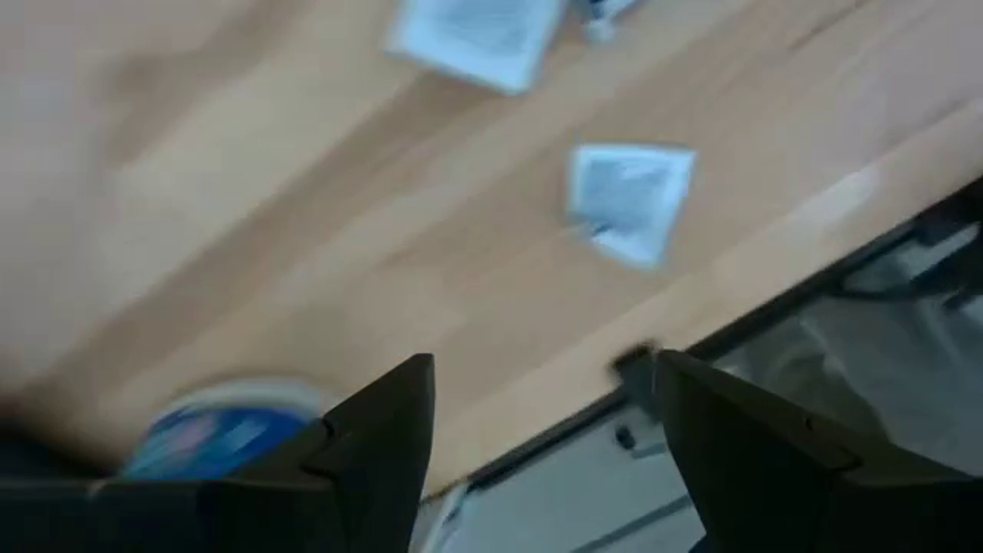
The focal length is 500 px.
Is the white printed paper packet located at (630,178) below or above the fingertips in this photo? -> above
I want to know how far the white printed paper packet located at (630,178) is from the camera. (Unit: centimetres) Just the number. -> 19.7
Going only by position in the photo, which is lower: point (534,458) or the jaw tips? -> point (534,458)
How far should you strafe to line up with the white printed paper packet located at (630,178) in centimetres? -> right by 4.3
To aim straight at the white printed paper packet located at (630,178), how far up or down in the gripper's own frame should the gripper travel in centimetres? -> up by 2.6
